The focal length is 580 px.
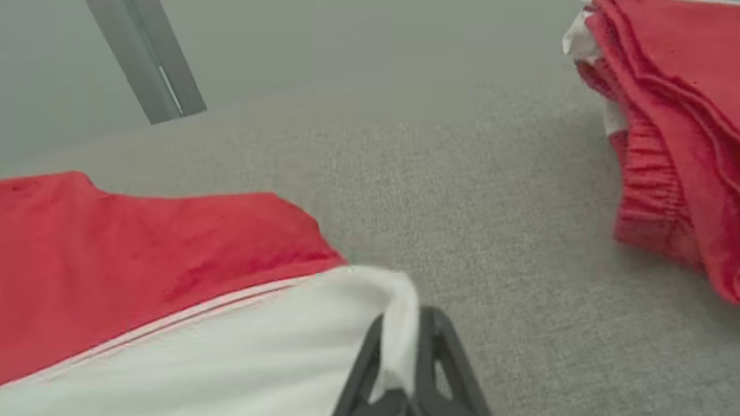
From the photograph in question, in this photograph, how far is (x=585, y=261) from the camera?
20.5 centimetres

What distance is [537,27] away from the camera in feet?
2.445

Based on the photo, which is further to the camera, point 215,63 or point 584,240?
point 215,63

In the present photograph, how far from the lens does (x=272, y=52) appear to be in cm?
73.7

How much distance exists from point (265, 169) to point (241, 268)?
0.365 ft

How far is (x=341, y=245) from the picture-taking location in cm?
23.9

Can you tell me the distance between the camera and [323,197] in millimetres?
271

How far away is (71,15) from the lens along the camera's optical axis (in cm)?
68.1

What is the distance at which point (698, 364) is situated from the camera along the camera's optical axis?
163 millimetres

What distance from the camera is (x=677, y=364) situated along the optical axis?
0.165 metres

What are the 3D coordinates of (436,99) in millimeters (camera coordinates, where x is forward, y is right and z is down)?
(339, 38, -60)

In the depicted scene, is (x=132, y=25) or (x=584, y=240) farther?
(x=132, y=25)

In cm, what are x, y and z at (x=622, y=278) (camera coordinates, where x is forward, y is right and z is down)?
(19.5, 8.6, 2.4)

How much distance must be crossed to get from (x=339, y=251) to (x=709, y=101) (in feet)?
0.453

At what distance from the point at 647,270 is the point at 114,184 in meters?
0.279

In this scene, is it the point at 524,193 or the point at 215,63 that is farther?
the point at 215,63

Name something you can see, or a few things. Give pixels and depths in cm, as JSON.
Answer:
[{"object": "garment", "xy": [25, 330], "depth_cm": 20.0}]

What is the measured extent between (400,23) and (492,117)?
45.8 cm
